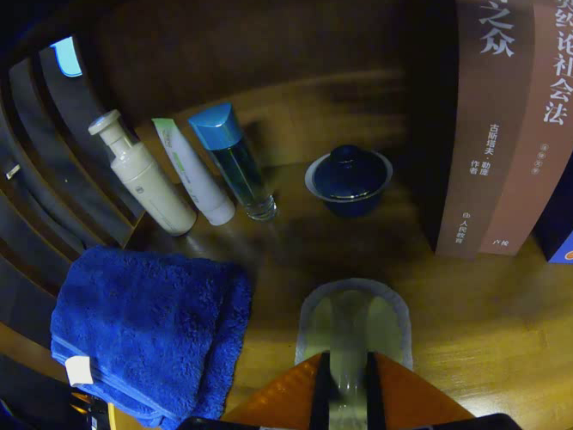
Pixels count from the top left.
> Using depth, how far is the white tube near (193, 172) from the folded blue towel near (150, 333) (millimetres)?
167
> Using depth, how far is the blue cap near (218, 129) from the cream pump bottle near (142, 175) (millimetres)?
113
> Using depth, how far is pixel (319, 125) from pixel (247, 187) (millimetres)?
122
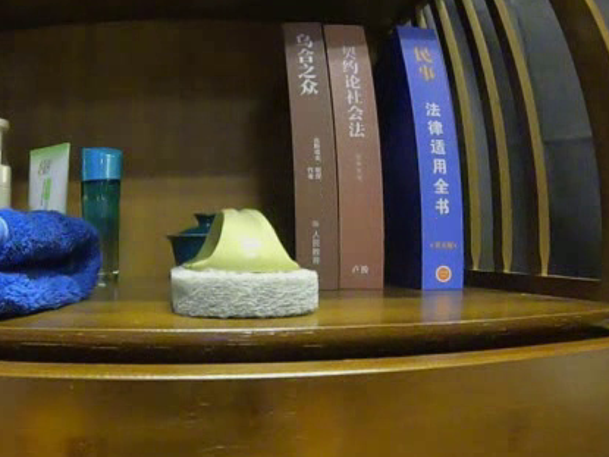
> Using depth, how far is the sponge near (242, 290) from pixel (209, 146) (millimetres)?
370
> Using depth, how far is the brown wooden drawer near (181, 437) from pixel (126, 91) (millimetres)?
506
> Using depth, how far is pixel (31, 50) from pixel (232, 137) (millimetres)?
290
